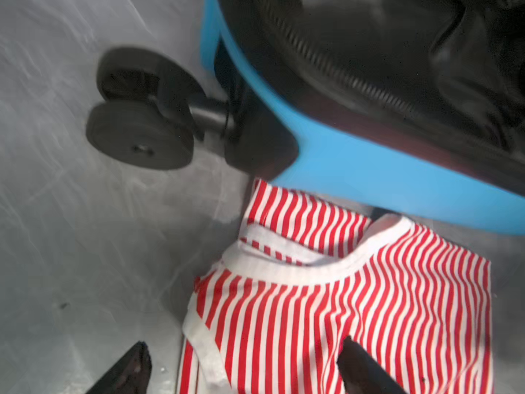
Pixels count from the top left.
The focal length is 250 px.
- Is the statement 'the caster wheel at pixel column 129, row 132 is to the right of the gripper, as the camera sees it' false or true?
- false
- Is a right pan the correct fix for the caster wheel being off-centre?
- no
